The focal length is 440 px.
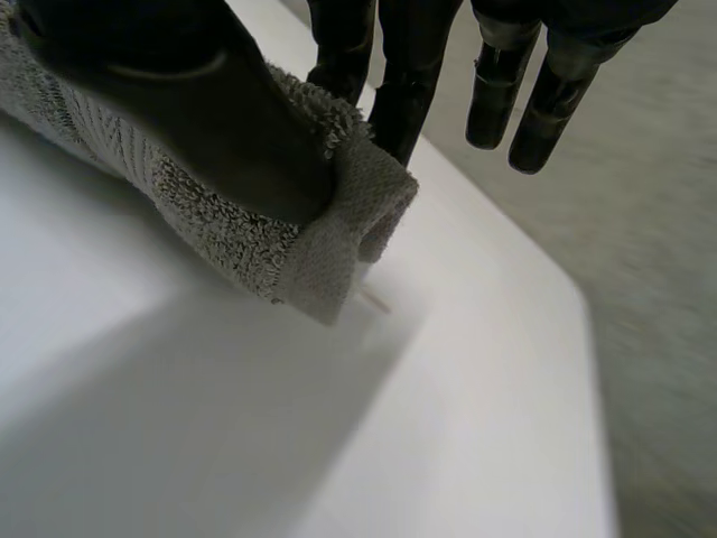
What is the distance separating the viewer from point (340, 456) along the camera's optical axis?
0.891 feet

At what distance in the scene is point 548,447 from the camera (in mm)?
383

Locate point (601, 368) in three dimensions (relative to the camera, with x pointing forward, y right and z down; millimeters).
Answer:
(646, 364, 152)

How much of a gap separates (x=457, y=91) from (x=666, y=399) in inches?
20.61

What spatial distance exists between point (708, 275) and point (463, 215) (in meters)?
0.318

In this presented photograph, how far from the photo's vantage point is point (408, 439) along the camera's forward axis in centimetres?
30.8

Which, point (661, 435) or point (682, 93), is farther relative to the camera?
point (661, 435)

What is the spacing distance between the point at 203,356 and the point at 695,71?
0.591 meters

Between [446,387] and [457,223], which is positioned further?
[457,223]

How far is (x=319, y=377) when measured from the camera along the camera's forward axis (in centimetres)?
30.1

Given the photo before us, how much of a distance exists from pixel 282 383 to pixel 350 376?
0.054 meters

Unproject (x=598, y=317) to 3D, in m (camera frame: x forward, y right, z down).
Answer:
(0.620, 0.345, 0.074)

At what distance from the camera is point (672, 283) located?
1.864 feet

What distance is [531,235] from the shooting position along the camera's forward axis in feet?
2.042

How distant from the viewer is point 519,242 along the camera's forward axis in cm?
59.8

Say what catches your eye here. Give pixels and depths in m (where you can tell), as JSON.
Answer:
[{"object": "long grey terry-cloth towel", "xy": [326, 259]}, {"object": "white bench", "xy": [448, 426], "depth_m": 0.336}]

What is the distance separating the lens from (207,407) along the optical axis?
249 mm

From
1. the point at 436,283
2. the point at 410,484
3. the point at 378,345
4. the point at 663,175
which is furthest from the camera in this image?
the point at 663,175
